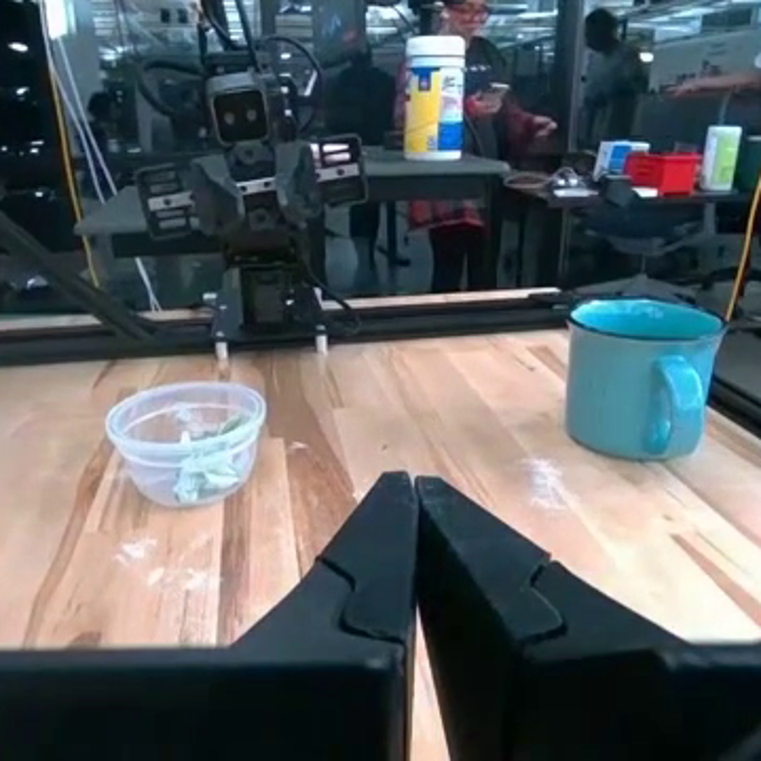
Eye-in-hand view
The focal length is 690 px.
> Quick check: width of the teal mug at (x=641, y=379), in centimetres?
9.8 cm
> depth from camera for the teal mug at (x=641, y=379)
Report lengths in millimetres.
468 mm
